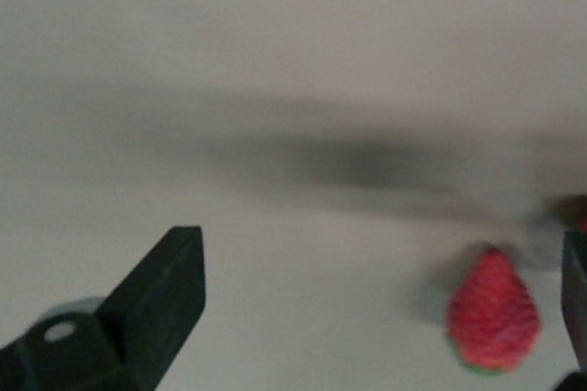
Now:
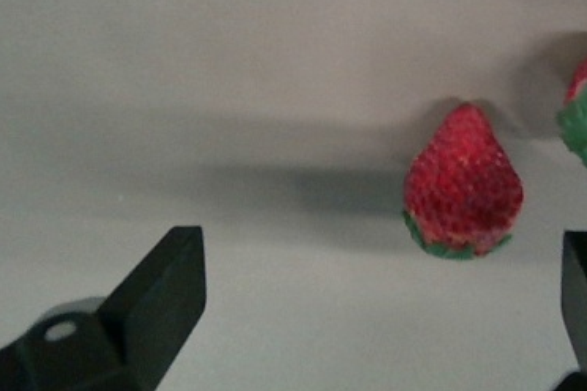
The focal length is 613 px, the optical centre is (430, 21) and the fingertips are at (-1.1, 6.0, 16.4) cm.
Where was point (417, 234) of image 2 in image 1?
[457, 356]
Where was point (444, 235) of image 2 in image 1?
[478, 359]
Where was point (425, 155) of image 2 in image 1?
[462, 293]
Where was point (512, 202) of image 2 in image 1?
[531, 332]
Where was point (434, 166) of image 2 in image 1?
[471, 303]
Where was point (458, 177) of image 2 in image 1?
[489, 314]
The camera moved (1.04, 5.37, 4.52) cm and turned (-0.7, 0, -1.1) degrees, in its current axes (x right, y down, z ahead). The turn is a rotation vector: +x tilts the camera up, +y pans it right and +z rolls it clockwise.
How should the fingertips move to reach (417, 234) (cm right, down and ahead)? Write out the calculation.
Same point in image 1: (457, 356)
Lens distortion: small
Without the rotation = (457, 356) rotated by (0.7, 0, 1.1) degrees = (451, 347)
Parallax in y = 347 - 234 = 113 px
Pixels from centre = 347 - 21 = 326 px
Depth = (focal length · move down - pixels from centre · move ahead) / parallax = (613 · 5.37 - 326 · 4.52) / 113 = (3291.81 - 1473.52) / 113 = 1818.29 / 113 = 16.1 cm
Right of the camera = (x - centre x) · depth / focal length = (417 - 430) · 16.1 / 613 = -0.3 cm
Down from the camera = (y - centre y) · depth / focal length = (234 - 21) · 16.1 / 613 = 5.6 cm
Offset = (right, down, depth) - fingertips = (-0.3, 5.6, 16.1) - (-1.1, 6.0, 16.4) = (0.8, -0.4, -0.3) cm
If I closed now, would that point be between the fingertips? yes
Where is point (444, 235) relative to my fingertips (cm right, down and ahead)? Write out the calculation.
Same point in image 1: (478, 359)
Lens distortion: small
Without the rotation = (478, 359) rotated by (0.7, 0, 1.1) degrees = (471, 350)
Parallax in y = 350 - 235 = 115 px
Pixels from centre = 350 - 21 = 329 px
Depth = (focal length · move down - pixels from centre · move ahead) / parallax = (613 · 5.37 - 329 · 4.52) / 115 = (3291.81 - 1487.08) / 115 = 1804.73 / 115 = 15.7 cm
Right of the camera = (x - centre x) · depth / focal length = (444 - 430) · 15.7 / 613 = 0.4 cm
Down from the camera = (y - centre y) · depth / focal length = (235 - 21) · 15.7 / 613 = 5.5 cm
Offset = (right, down, depth) - fingertips = (0.4, 5.5, 15.7) - (-1.1, 6.0, 16.4) = (1.5, -0.5, -0.7) cm
If I closed now, would that point be between the fingertips? yes
